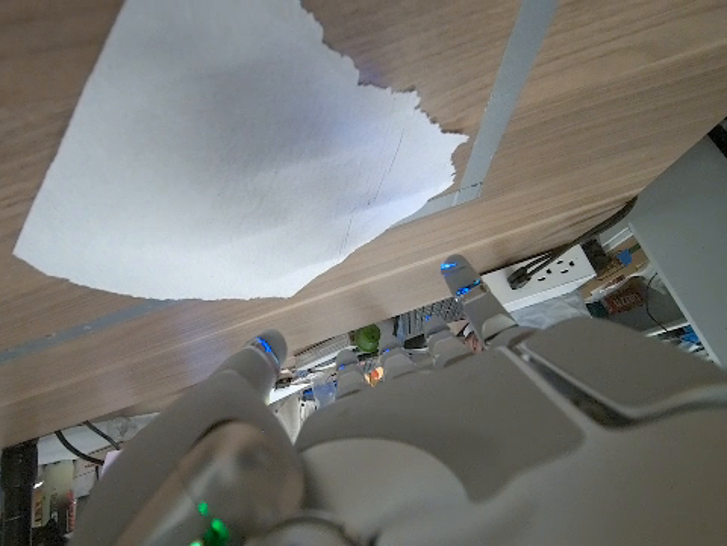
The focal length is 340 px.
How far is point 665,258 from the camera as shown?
1212 mm

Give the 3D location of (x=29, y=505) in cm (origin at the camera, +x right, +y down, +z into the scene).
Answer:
(-55.9, 35.7, 50.4)

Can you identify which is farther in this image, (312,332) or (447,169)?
(312,332)

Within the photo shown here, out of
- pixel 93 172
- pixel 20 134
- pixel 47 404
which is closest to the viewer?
pixel 20 134

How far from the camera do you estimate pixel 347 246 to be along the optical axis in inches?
10.56

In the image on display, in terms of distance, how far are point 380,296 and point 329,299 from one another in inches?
2.93

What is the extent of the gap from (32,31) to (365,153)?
134 mm

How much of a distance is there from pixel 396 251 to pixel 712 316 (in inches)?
52.86

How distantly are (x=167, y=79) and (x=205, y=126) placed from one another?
0.02m

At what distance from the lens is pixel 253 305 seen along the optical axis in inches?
12.29

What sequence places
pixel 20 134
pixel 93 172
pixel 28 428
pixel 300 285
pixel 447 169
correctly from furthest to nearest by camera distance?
pixel 28 428, pixel 300 285, pixel 447 169, pixel 93 172, pixel 20 134

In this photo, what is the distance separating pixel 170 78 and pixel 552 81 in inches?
7.23

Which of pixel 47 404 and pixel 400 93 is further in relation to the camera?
pixel 47 404

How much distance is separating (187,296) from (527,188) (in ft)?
0.94

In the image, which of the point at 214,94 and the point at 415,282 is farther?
the point at 415,282

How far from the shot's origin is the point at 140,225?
17.3cm

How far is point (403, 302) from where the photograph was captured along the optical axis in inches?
18.22

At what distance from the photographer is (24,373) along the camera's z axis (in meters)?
0.28

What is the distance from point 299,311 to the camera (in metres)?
0.36

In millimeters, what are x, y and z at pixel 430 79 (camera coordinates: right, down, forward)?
(30, -81, 161)

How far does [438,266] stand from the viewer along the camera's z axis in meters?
0.38

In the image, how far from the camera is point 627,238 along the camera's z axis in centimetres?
132.8

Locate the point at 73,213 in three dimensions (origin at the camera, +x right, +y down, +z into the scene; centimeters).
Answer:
(-13.9, -2.6, 15.2)
